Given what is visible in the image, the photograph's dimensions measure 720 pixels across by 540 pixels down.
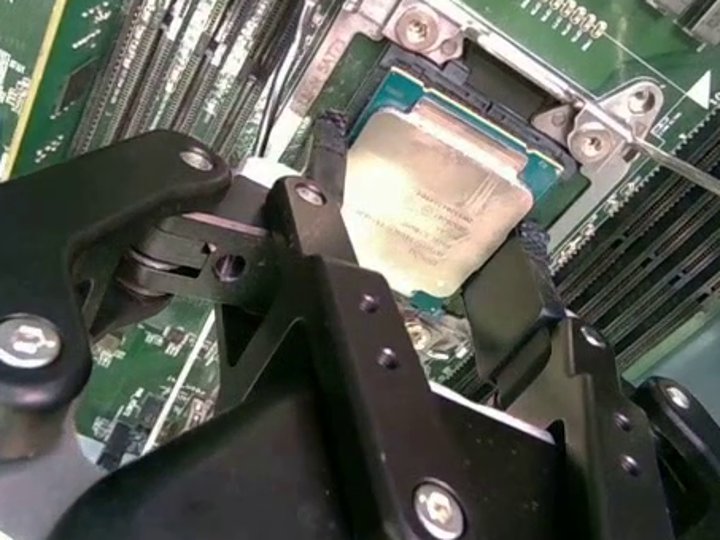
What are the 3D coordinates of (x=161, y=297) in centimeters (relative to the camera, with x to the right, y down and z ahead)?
(-3.2, 0.4, 10.2)

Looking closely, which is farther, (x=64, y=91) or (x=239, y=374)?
(x=64, y=91)

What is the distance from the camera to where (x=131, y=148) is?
9.8cm

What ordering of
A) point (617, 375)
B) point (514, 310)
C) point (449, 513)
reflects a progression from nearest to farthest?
point (449, 513) < point (617, 375) < point (514, 310)

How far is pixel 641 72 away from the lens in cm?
13.2

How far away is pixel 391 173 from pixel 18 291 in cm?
8.8

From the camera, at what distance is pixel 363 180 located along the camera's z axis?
141mm

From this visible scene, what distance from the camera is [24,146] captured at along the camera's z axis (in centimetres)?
12.0

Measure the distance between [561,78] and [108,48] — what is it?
0.097m

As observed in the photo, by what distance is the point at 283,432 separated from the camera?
0.231 ft

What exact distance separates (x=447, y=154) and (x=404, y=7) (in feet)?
0.104

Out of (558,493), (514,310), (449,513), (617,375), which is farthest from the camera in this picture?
(514,310)

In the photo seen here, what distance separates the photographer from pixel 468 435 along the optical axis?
3.30 inches

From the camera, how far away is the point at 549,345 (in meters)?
0.122

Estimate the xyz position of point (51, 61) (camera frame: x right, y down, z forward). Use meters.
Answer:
(-0.053, -0.036, 0.108)

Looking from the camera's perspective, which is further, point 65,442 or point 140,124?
point 140,124

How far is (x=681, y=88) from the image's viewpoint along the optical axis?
134 mm

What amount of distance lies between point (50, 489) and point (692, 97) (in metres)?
0.140

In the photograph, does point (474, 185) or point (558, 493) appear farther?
point (474, 185)

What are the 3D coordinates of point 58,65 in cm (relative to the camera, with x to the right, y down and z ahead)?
(-5.4, -3.7, 11.2)

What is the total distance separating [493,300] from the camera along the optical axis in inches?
5.70

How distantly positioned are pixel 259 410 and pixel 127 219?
1.33 inches

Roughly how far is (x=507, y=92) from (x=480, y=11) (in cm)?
1.9
